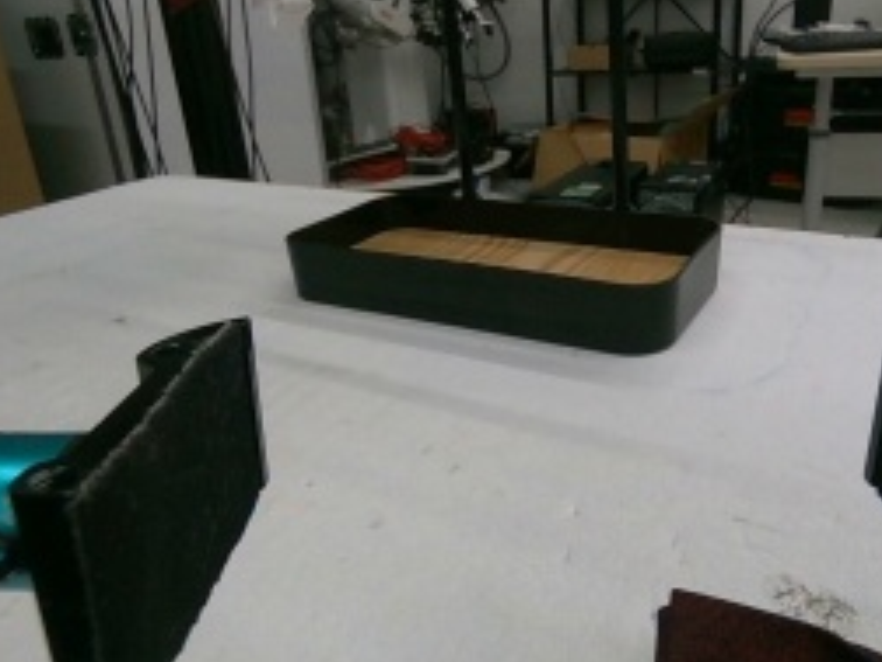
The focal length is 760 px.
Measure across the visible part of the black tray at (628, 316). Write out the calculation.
Real size ≈ 19.6 cm
Opposite edges: (290, 254), (712, 290)
Size in pixels = √((712 − 290)² + (290 − 254)²) = 424 px
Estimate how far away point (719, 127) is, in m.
2.79
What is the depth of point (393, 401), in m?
0.28
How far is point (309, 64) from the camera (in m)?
2.56
